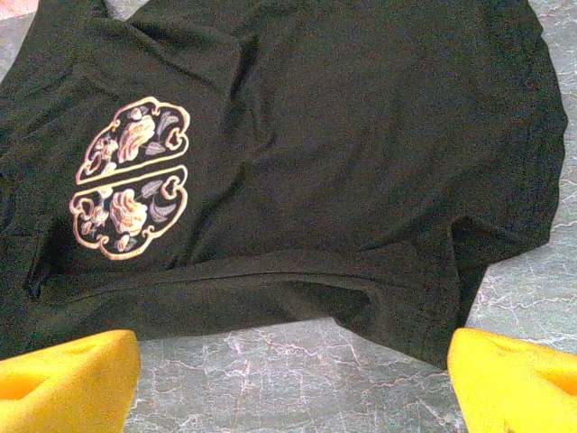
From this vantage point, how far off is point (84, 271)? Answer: about 303 mm
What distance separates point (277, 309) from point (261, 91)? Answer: about 175 mm
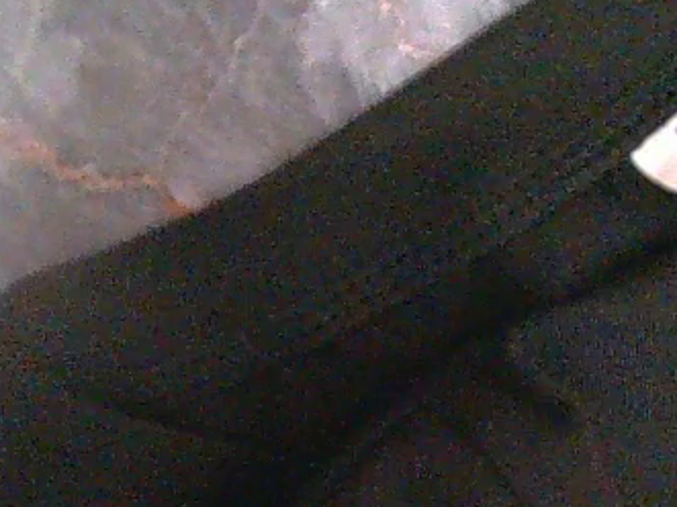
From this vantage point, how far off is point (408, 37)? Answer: about 98 mm
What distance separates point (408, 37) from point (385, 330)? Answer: about 36 mm
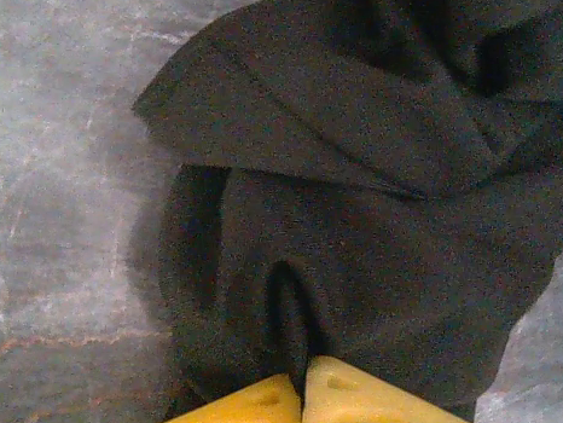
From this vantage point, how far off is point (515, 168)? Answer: about 105 mm
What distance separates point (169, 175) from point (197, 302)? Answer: about 30 mm
